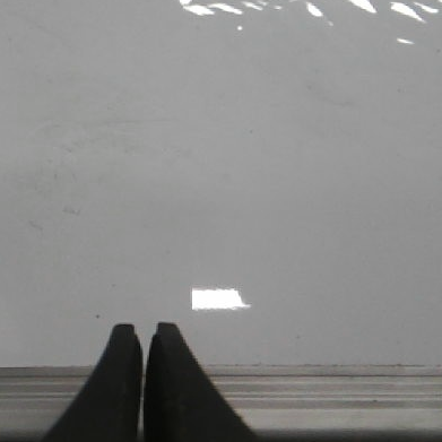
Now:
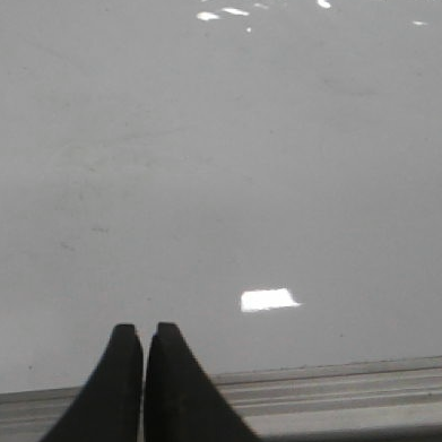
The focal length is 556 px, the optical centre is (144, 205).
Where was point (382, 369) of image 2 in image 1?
[333, 373]
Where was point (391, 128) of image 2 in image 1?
[366, 141]
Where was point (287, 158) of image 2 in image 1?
[264, 159]
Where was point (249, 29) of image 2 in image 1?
[240, 28]
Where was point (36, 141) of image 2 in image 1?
[14, 114]
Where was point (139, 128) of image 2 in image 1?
[121, 112]
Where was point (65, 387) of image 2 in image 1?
[20, 366]
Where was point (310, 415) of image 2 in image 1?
[259, 412]
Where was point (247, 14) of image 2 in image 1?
[239, 12]
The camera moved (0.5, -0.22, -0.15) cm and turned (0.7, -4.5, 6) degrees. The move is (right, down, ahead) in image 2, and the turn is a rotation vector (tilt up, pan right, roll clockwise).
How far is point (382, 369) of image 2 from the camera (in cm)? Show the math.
In image 1: (333, 373)
Lens distortion: small
With the camera's turn undone = (333, 373) rotated by (-0.7, 4.5, -6) degrees = (402, 362)
Shift in x = 402 - 382 = 20 px
Pixels from centre = 402 - 144 = 258 px
Depth = (focal length × move right - pixels from centre × move ahead) / shift = (556 × 0.5 - 258 × (-0.15)) / 20 = (278 - (-38.7)) / 20 = 316.7 / 20 = 15.8 cm
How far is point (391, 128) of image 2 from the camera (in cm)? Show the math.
In image 1: (366, 141)
Lens distortion: small
With the camera's turn undone = (366, 141) rotated by (-0.7, 4.5, -6) degrees = (410, 120)
Shift in x = 410 - 391 = 19 px
Pixels from centre = 410 - 144 = 266 px
Depth = (focal length × move right - pixels from centre × move ahead) / shift = (556 × 0.5 - 266 × (-0.15)) / 19 = (278 - (-39.9)) / 19 = 317.9 / 19 = 16.7 cm
